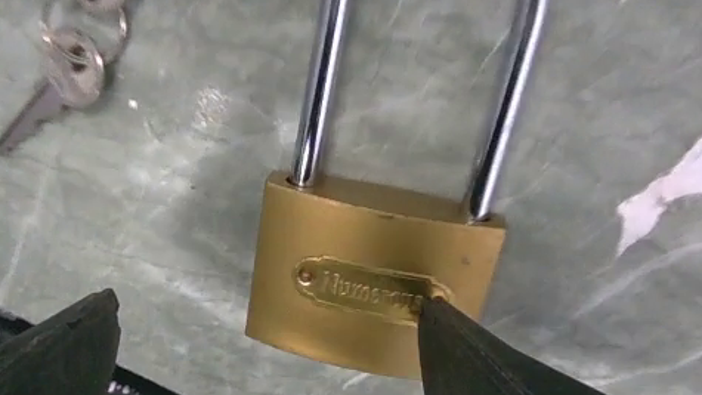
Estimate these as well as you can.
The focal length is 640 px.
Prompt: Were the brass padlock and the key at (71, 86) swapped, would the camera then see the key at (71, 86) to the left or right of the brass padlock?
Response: Right.

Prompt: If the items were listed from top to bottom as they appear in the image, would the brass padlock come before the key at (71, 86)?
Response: No.

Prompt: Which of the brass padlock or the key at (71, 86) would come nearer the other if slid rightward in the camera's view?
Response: The key.

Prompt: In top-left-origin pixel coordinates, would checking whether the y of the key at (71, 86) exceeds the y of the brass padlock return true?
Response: No.

